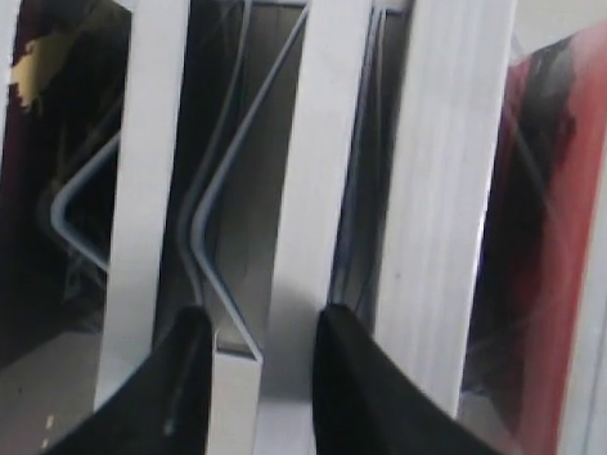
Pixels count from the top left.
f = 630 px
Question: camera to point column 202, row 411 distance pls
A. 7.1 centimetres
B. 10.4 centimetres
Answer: B

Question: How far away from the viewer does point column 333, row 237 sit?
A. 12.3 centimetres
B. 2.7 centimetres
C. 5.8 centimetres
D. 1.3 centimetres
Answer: A

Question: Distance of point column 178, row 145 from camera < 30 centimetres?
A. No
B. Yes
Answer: B

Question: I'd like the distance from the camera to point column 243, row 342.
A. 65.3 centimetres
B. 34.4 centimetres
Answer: B

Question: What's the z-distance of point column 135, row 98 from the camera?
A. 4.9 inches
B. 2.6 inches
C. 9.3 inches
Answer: A

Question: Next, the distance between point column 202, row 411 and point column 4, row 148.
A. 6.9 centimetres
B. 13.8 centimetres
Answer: A

